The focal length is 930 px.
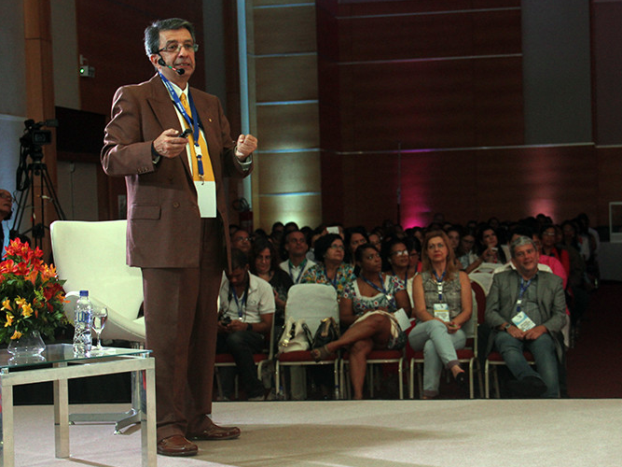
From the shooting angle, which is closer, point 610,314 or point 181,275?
point 181,275

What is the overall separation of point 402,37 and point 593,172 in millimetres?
3739

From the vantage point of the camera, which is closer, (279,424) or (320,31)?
(279,424)

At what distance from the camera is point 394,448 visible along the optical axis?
11.0ft

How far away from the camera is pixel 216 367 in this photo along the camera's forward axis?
580cm

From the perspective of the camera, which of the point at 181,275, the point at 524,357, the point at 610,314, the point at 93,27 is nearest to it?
the point at 181,275

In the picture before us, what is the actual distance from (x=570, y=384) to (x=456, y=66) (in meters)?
9.05

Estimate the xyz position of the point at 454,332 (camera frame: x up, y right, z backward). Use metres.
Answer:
(-0.59, 0.85, -5.45)

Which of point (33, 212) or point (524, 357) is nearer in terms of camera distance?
point (524, 357)

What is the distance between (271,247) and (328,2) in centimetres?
881

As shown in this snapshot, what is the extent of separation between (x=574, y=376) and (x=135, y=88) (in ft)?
15.0

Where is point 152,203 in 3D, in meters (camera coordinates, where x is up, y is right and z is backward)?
(0.11, -0.56, -3.34)

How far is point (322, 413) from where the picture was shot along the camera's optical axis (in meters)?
4.18

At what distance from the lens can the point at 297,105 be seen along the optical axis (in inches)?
544

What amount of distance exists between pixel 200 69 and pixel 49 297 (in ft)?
30.0

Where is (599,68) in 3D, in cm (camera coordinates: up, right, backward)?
(264, 462, -1461)

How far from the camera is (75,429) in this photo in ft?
13.3

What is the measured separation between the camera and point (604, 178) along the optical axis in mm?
14720

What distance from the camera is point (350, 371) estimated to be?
18.1ft

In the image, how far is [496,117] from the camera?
14.6 m

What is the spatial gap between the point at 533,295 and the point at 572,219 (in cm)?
853

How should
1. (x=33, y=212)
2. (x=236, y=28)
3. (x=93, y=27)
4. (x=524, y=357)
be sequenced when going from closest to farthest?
(x=524, y=357)
(x=33, y=212)
(x=93, y=27)
(x=236, y=28)

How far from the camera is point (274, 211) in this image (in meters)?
13.7
